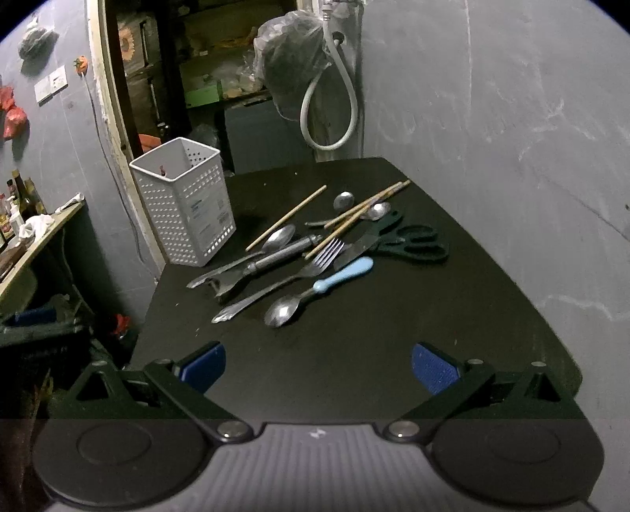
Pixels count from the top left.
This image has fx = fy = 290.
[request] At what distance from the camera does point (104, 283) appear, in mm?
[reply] I'd say 1077 mm.
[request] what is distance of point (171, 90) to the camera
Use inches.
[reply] Maybe 52.4 in.
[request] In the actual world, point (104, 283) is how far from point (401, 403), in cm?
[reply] It comes to 135.8 cm.
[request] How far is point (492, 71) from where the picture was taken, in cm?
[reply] Estimated at 24.5 cm.
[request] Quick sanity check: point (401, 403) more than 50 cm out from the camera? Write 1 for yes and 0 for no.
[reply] 0
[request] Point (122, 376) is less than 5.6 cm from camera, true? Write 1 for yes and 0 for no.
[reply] 0
